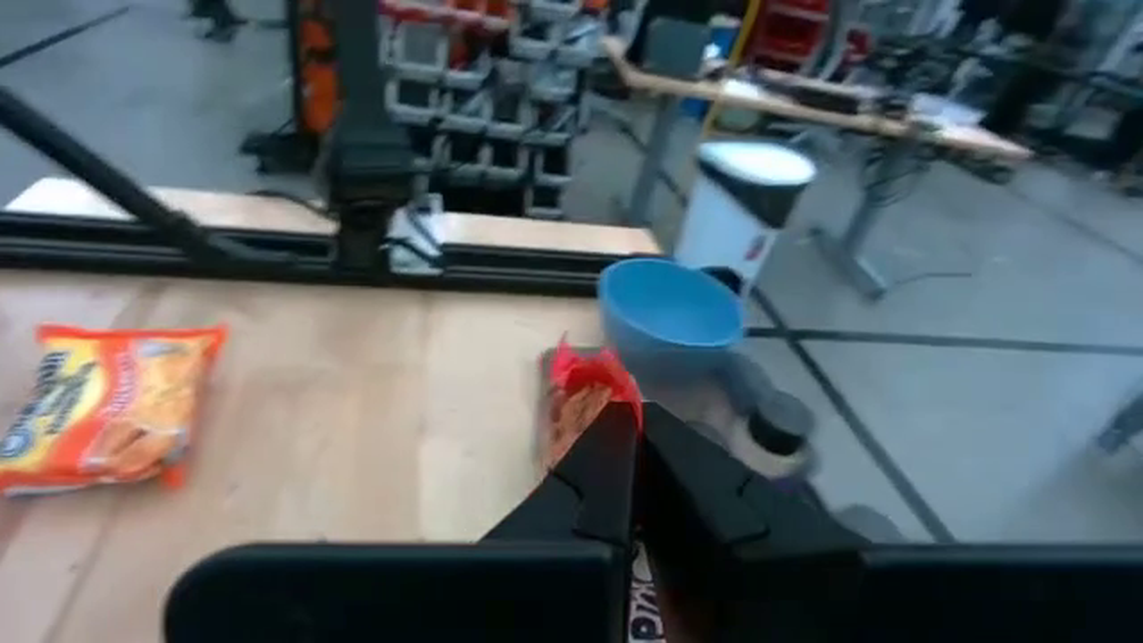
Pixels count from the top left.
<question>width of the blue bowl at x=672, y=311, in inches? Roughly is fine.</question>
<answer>6in</answer>
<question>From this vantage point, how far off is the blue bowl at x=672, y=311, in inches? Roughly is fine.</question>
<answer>25in</answer>
